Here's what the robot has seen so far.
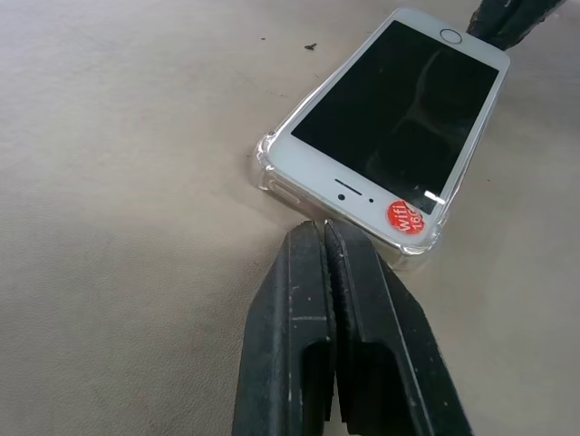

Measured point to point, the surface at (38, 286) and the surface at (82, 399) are 1 inch apart.
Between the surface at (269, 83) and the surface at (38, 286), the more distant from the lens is the surface at (269, 83).
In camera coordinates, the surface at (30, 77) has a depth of 5 inches.
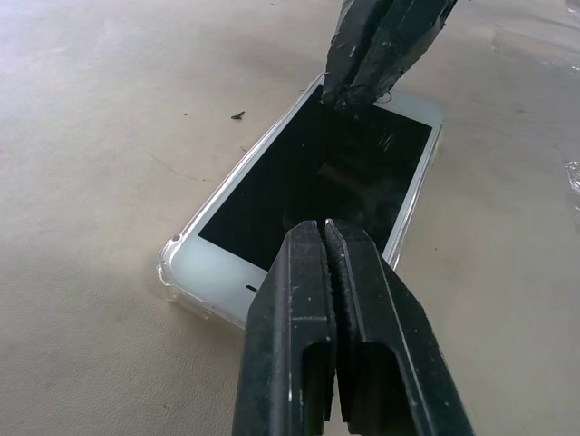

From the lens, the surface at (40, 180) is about 4 inches away.
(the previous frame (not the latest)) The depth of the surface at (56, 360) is 3 inches.
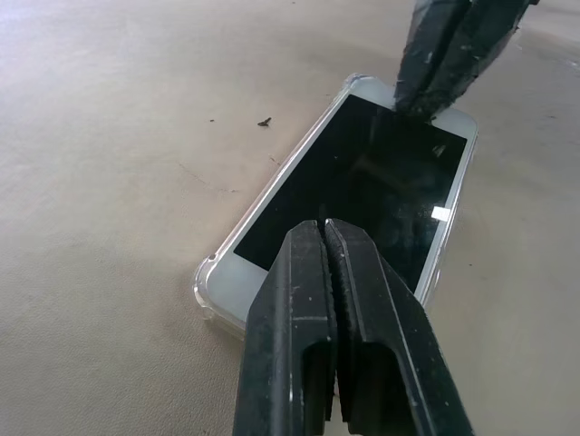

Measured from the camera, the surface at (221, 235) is 4 inches away.
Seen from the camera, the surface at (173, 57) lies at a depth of 6 inches.
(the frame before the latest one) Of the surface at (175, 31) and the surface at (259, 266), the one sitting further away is the surface at (175, 31).
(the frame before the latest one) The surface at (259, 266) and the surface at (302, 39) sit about 5 inches from each other.
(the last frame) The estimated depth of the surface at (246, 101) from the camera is 6 inches.
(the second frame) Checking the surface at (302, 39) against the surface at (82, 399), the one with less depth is the surface at (82, 399).
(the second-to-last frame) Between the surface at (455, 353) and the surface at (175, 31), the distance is 7 inches.
